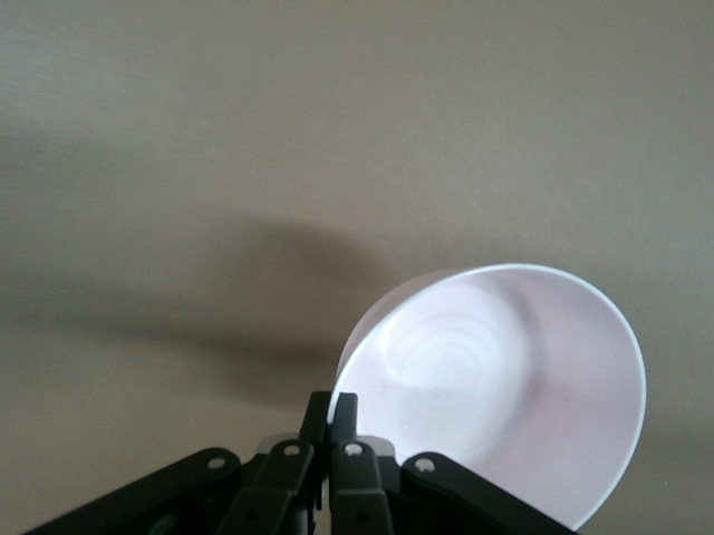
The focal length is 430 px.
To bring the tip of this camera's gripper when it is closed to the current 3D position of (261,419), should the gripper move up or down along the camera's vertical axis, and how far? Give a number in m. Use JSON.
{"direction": "down", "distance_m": 0.035}

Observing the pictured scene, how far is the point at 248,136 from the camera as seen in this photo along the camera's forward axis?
24.8 cm

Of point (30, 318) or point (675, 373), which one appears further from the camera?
point (675, 373)

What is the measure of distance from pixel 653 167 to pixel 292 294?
10.36 inches

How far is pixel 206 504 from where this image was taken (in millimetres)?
105

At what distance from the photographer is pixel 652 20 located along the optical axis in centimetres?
27.7

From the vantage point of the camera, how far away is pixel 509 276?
0.601 ft

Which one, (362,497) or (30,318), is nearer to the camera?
(362,497)

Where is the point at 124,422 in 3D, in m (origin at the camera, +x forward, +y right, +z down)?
(0.267, -0.147, 0.094)

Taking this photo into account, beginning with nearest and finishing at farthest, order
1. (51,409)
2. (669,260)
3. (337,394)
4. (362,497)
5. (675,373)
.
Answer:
(362,497)
(337,394)
(51,409)
(669,260)
(675,373)

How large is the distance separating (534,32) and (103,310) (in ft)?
1.02

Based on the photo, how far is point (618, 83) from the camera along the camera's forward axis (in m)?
0.28

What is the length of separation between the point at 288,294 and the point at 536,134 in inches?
7.46

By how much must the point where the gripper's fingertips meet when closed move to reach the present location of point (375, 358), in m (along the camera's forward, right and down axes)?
(0.035, 0.017, -0.023)

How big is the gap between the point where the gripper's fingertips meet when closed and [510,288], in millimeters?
99

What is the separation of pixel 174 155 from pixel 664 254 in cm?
34.0

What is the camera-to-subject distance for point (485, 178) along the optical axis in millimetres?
278

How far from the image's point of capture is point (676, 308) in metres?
0.33

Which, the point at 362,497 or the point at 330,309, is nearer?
the point at 362,497

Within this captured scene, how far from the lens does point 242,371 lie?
0.27 m

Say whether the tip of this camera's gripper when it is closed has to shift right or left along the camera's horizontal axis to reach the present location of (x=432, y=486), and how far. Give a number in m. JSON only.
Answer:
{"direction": "right", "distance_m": 0.027}

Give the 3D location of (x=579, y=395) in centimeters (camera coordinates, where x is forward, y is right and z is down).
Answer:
(18.9, 9.6, 5.4)

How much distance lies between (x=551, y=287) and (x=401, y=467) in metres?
0.10

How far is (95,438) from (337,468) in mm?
229

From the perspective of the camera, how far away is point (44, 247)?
24.0cm

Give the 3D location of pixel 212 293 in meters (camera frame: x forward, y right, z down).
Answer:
(0.262, -0.090, 0.013)

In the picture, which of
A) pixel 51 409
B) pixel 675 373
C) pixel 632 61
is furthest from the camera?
pixel 675 373
